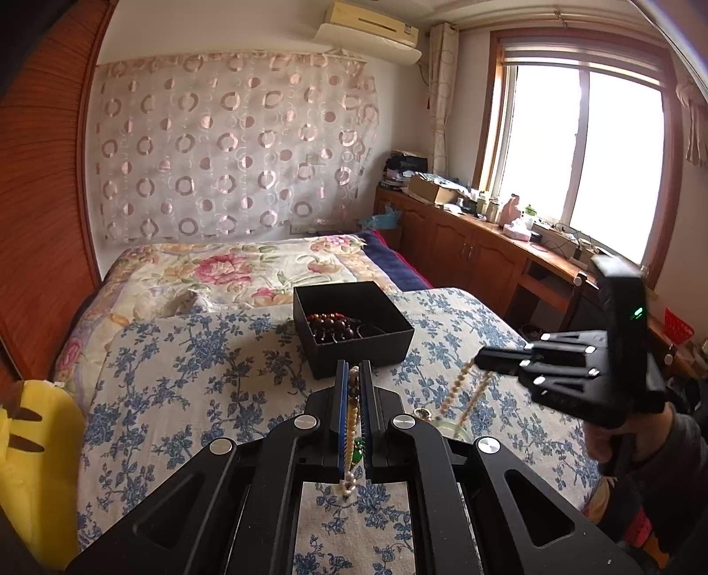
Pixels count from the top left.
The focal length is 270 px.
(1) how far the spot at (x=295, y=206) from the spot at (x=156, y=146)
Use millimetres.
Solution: 1250
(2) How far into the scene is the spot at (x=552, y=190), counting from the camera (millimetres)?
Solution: 1378
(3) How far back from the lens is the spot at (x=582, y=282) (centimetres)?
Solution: 63.0
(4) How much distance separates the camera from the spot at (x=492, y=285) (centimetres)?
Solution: 141.5
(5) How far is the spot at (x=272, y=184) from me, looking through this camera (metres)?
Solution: 1.906
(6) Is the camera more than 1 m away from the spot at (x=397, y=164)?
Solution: Yes
